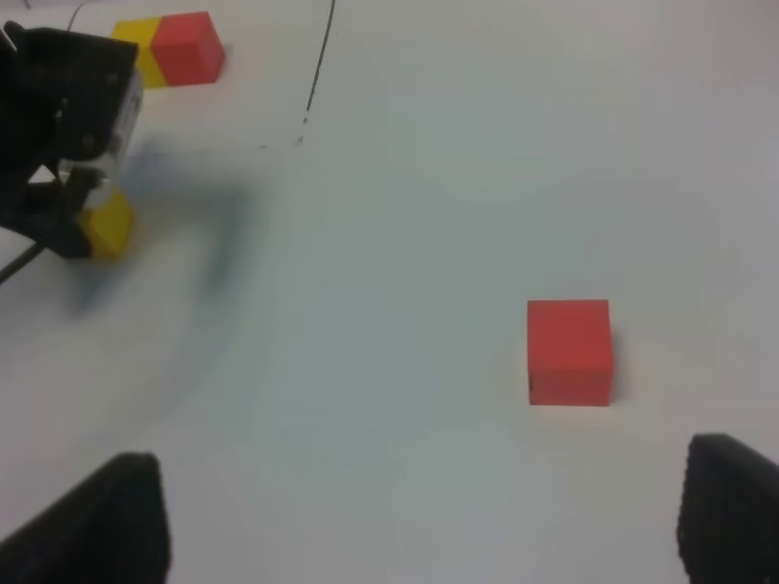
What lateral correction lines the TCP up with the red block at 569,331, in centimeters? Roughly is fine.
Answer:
9 centimeters to the right
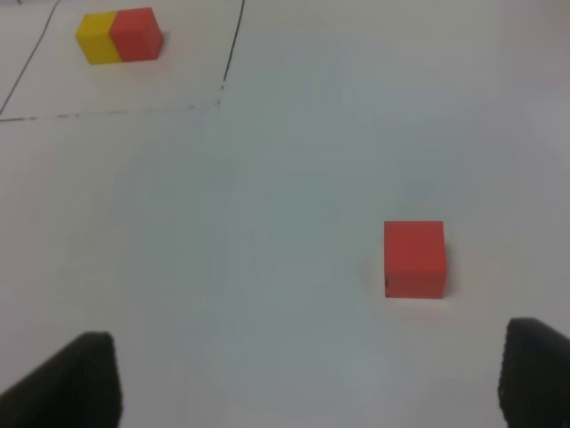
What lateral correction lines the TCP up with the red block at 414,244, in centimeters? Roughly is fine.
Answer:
9 centimeters to the right
